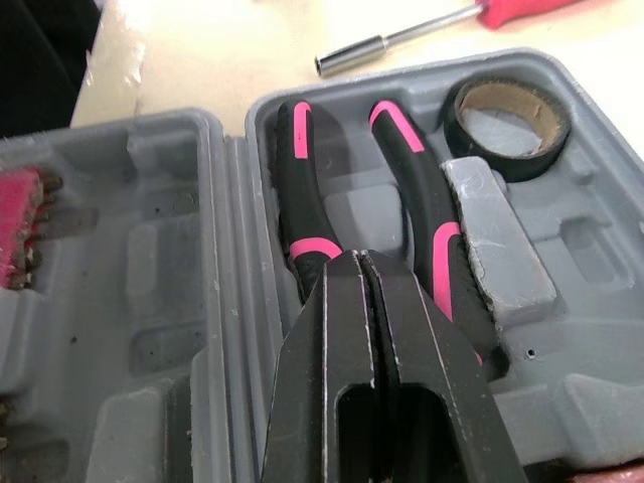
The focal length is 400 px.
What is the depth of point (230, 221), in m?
0.113
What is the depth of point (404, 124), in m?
0.132
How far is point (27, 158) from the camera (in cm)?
13.7
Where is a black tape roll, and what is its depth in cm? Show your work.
Location: (524, 100)
Opposite edges: (452, 100), (560, 151)
Size in the image = sqrt((560 - 452)^2 + (151 - 100)^2) = 119 px
True size: about 3.8 cm
Depth = focal length * true size / size in the image = 400 * 3.8 / 119 = 12.8 cm
